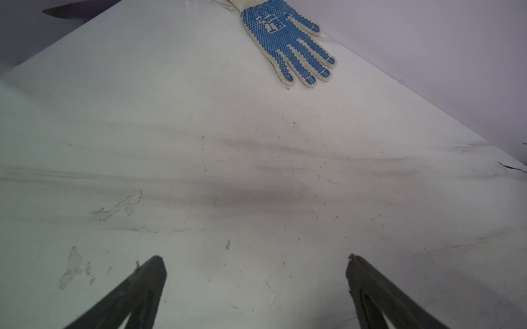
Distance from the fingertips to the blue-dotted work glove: 362 millimetres.
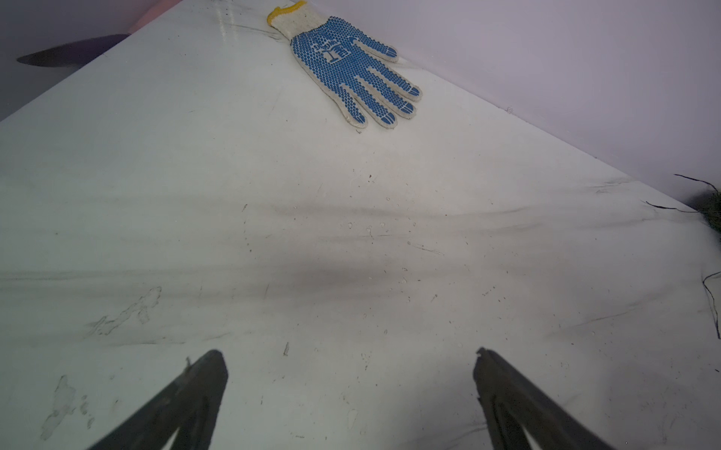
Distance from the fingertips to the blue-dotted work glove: 364 millimetres.
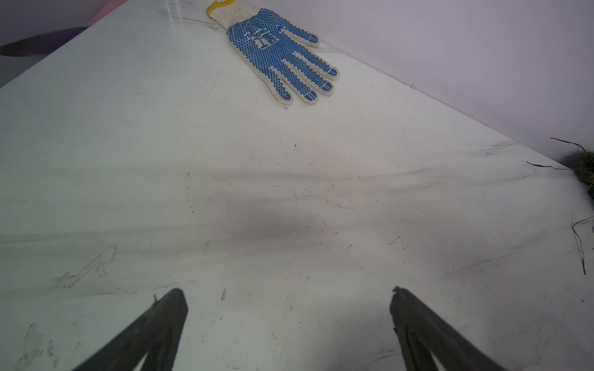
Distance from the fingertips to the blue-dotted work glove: 364 millimetres.
